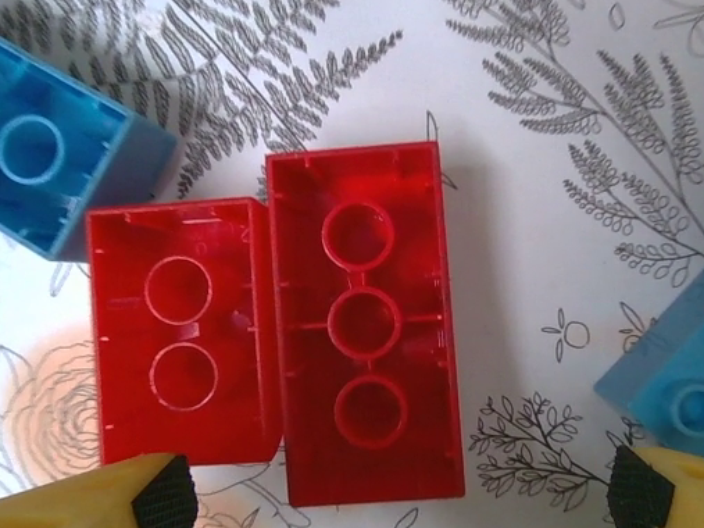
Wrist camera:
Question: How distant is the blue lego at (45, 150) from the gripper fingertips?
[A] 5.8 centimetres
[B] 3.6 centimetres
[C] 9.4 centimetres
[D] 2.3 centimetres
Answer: C

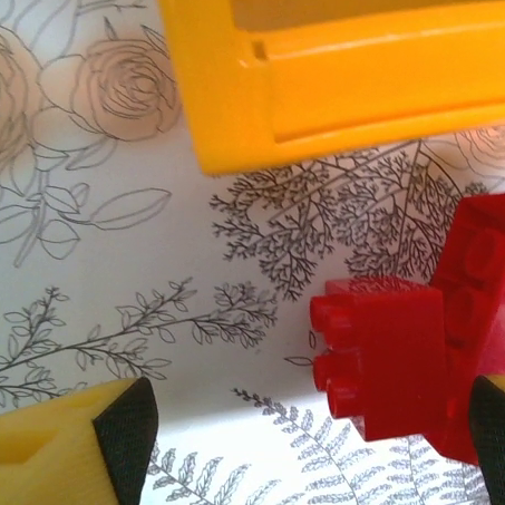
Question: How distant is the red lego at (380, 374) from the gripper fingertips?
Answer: 1.6 centimetres

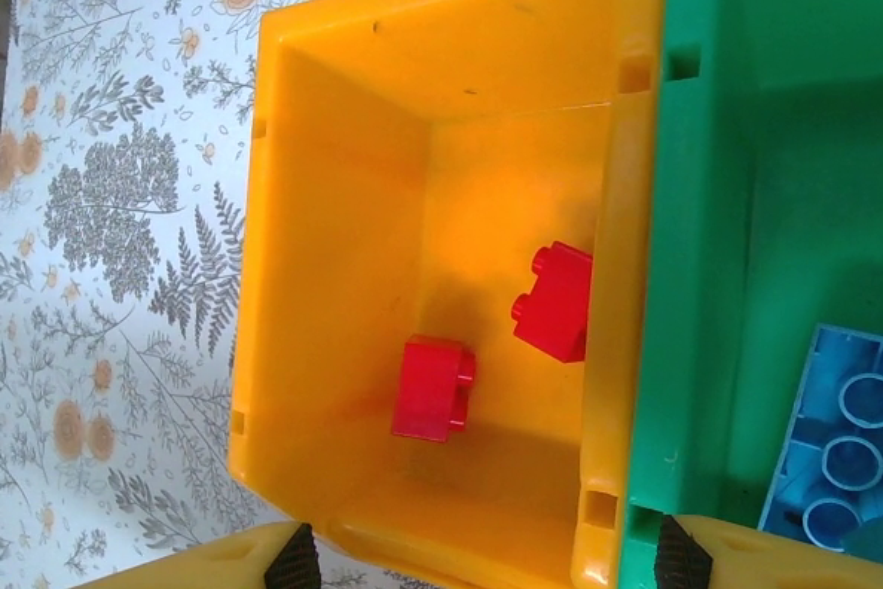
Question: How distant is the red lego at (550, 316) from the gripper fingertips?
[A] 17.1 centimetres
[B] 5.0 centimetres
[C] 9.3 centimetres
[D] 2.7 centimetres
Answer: C

